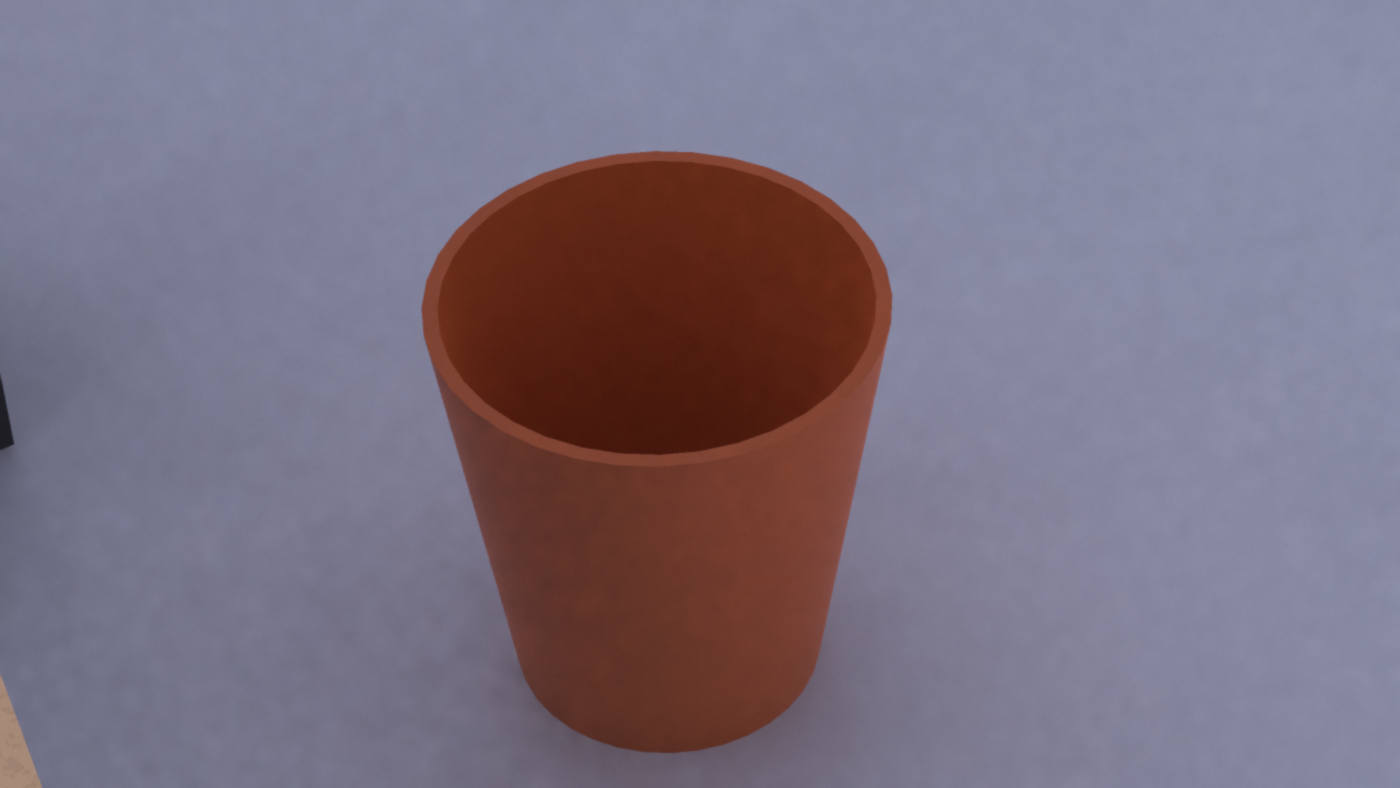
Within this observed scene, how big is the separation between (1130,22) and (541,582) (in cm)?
27.2

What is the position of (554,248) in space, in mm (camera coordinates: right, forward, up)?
(-29, 751, 29)

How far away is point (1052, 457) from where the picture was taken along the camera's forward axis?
81.7 centimetres

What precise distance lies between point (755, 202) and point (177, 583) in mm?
150

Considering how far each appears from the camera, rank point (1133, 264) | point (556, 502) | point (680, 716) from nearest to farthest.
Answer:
point (556, 502), point (680, 716), point (1133, 264)

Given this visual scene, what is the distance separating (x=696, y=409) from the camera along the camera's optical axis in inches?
30.69

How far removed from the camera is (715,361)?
77.2cm

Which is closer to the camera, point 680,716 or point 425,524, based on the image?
point 680,716

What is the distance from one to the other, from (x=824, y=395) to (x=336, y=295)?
151 millimetres

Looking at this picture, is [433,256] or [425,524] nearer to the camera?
[425,524]

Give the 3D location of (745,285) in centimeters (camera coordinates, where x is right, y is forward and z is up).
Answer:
(0.9, 75.8, 2.2)

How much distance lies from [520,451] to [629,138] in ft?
0.708

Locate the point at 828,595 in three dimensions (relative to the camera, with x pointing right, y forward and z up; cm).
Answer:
(2.5, 75.4, -4.0)

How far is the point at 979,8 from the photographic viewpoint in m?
0.931

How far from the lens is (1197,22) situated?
925 mm

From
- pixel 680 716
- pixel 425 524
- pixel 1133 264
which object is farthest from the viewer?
pixel 1133 264

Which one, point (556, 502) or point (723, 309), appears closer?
point (556, 502)

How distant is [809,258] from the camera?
744 millimetres

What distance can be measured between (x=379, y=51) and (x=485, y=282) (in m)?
0.196

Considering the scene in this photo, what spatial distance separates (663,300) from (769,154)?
5.27 inches

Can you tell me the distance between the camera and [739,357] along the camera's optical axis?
0.769m

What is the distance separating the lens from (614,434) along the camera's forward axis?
78.2 centimetres

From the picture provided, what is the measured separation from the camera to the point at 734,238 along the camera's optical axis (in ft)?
2.472
